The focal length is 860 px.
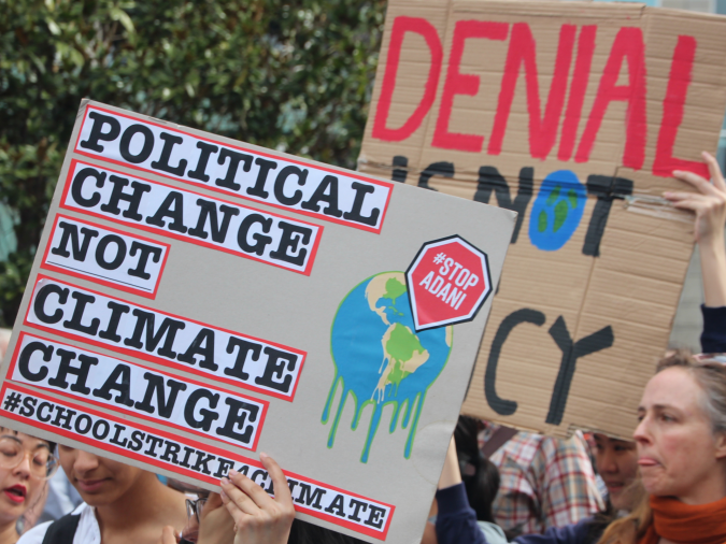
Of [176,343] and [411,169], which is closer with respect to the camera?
[176,343]

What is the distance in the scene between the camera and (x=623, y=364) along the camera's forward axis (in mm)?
2561

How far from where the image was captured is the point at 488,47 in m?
2.82

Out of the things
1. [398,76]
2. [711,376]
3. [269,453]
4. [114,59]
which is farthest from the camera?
[114,59]

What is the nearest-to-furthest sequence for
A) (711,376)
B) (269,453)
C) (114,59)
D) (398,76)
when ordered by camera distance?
(269,453) < (711,376) < (398,76) < (114,59)

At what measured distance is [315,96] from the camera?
21.8 ft

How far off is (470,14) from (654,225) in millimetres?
933

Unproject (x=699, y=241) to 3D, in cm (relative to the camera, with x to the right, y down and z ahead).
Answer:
(102, -9, 255)

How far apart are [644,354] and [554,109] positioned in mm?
825

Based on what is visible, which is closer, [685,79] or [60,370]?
[60,370]

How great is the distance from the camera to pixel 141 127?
2028mm

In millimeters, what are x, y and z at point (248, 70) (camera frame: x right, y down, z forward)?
(-816, -1447, 6182)

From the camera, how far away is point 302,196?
1.99 m

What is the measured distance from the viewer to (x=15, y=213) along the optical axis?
6.53 meters

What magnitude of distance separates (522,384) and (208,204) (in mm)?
1162

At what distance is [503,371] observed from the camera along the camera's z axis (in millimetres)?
2653

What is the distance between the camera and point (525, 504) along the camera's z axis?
3.58m

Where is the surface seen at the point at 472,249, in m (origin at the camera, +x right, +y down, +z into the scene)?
(0.24, -0.05, 1.90)

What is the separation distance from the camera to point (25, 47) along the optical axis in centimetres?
555

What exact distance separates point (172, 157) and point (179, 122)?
4.37 metres

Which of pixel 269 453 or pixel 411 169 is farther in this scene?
pixel 411 169

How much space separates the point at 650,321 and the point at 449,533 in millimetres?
876

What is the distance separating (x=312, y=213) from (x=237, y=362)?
0.38 m
